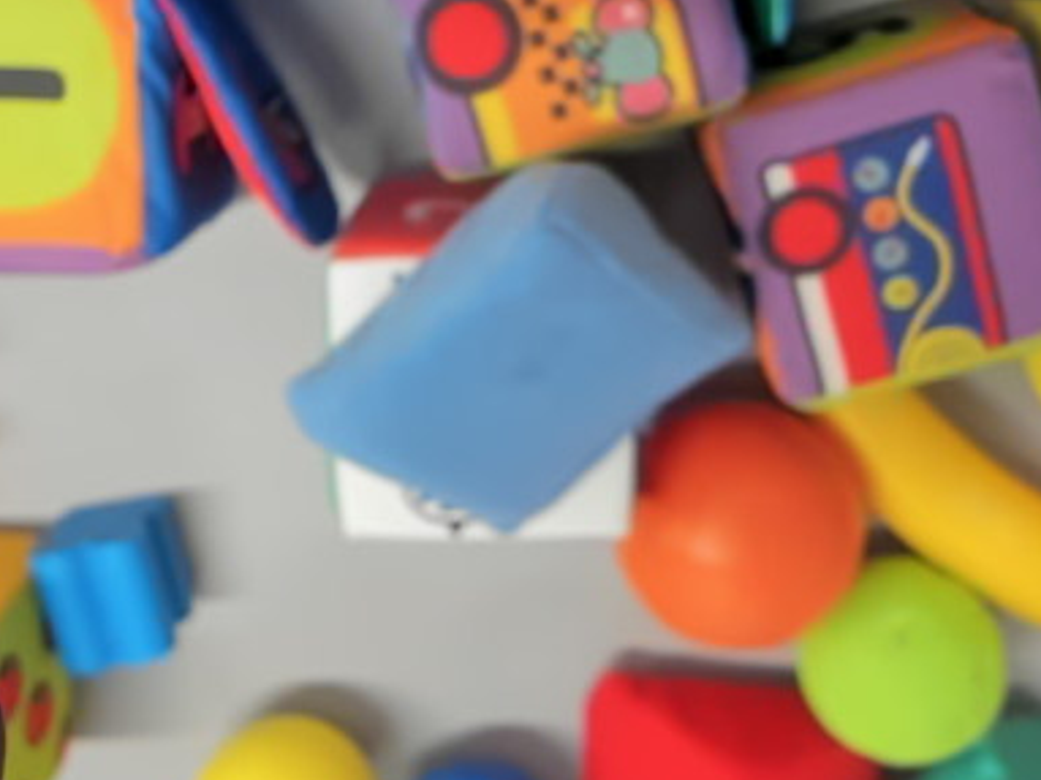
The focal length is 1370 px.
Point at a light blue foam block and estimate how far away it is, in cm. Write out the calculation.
Position in the image: (555, 316)
Edges: (395, 479), (660, 233)
Apparent size = √((660 − 395)² + (479 − 233)²) = 362 px
True size ≈ 8.1 cm
Depth = focal length × true size ÷ apparent size = 1370 × 8.1 ÷ 362 = 30.7 cm
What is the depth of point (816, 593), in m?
0.384
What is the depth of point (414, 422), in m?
0.282
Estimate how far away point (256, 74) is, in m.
0.388
